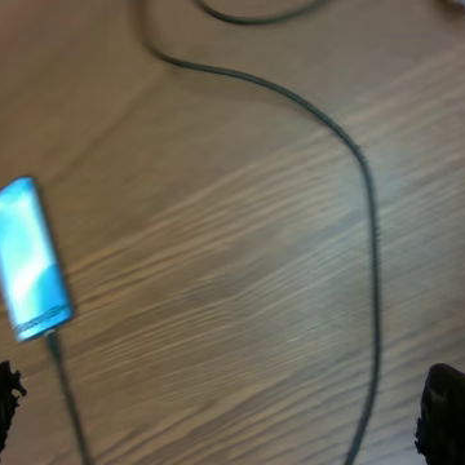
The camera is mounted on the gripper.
- How distant is the phone at pixel [31, 279] from the gripper fingertips?
(a) 55 centimetres (b) 114 centimetres (c) 79 centimetres (d) 38 centimetres
- d
